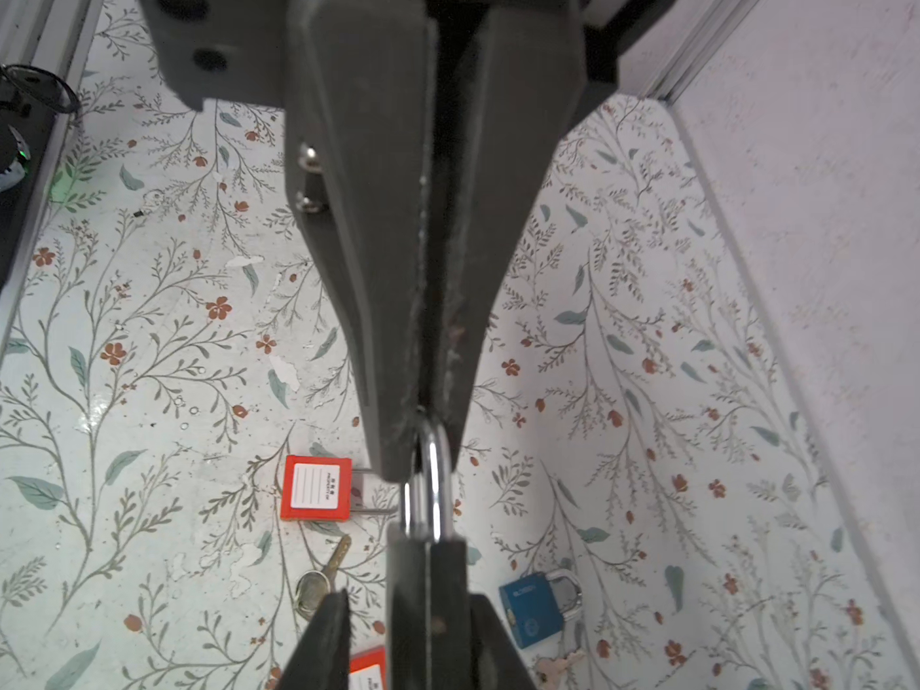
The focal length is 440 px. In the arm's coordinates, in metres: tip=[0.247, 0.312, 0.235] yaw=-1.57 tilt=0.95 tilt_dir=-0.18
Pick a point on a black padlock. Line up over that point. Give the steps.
Black padlock: at (425, 634)
Spot straight below the gripper: (402, 618)
Error right in the image: about -0.002 m
Error up in the image: about -0.002 m
Image right, in the arm's axes = (cos(yaw), sin(yaw)) = (cos(-1.57), sin(-1.57)) = (0.001, -1.000)
Image up, in the arm's axes = (-sin(yaw), cos(yaw)) = (1.000, 0.001)
Move = error right * image right + error up * image up = -0.002 * (0.001, -1.000) + (-0.002) * (1.000, 0.001) = (-0.002, 0.002) m
Goal = tip + move = (0.247, 0.312) + (-0.002, 0.002) = (0.245, 0.314) m
Distance to move = sqrt((-0.002)^2 + 0.002^2) = 0.003 m
Lined up before the move (within 0.02 m)? 0.003 < 0.02, so yes
